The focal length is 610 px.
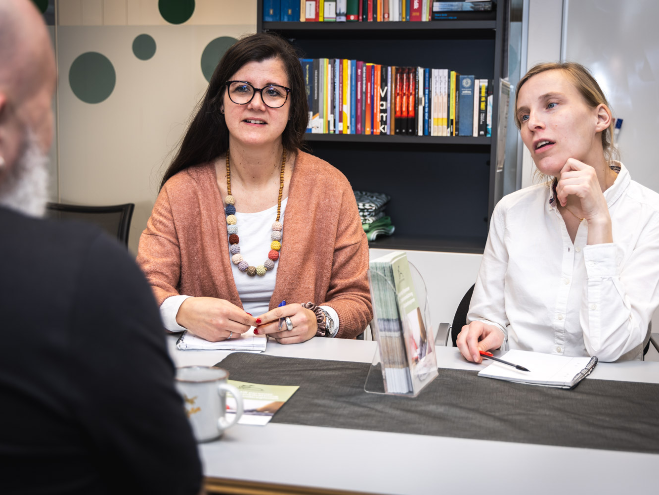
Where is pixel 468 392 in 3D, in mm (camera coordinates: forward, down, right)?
(1137, 269, 259)

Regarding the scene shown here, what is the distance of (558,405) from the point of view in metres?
1.08

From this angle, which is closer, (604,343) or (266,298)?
(604,343)

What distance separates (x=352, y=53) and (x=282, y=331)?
1.97 metres

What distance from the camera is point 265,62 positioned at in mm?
1811

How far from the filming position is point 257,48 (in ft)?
5.90

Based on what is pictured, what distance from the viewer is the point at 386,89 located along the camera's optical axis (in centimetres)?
269

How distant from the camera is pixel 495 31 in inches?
104

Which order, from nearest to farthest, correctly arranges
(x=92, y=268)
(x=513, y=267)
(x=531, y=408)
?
1. (x=92, y=268)
2. (x=531, y=408)
3. (x=513, y=267)

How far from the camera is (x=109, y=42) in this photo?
9.69ft

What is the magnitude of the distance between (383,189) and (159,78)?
1.22 m

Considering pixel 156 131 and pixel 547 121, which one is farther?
pixel 156 131

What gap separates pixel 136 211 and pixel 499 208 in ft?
6.43

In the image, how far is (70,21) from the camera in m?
2.97

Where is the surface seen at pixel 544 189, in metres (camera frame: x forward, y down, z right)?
(1.71, -0.16, 0.60)

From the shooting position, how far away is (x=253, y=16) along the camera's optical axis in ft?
9.17

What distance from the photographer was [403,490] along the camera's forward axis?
2.60 feet

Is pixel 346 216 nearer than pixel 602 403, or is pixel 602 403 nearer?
pixel 602 403

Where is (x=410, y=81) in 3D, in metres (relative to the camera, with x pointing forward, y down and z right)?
(2.67, -0.72, 0.35)

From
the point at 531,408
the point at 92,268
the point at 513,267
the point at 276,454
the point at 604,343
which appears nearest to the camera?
the point at 92,268

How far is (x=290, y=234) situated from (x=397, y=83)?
3.93ft

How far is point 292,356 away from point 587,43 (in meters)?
2.19

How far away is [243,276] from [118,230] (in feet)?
4.58
